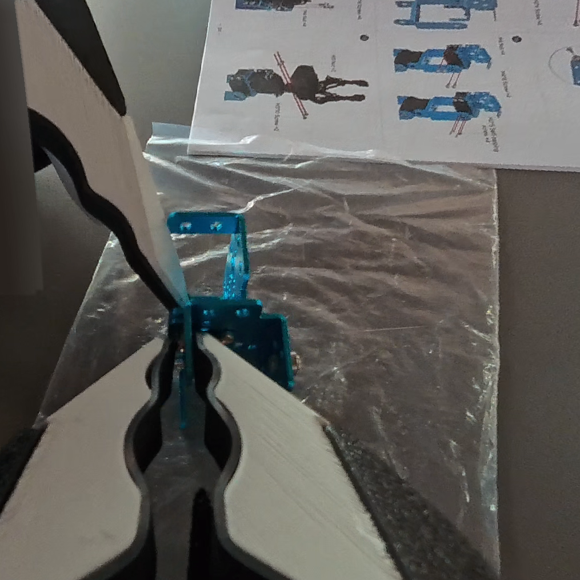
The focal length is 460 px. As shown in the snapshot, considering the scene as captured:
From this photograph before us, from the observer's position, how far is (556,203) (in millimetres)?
264

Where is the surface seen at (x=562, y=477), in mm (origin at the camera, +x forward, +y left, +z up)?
(182, -96, -71)

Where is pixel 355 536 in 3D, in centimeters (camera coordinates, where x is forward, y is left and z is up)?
(7.0, -1.0, -3.9)

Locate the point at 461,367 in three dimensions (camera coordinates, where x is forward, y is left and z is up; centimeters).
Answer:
(20.3, -6.6, -3.5)

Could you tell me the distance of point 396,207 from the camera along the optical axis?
0.824ft

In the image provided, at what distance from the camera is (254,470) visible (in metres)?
0.08

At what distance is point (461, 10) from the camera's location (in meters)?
0.35

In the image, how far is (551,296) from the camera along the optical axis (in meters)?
0.23

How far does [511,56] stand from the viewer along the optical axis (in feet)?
1.07

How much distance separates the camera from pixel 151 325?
194mm

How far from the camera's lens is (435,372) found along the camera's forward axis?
200 mm

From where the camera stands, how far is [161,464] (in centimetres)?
15.9
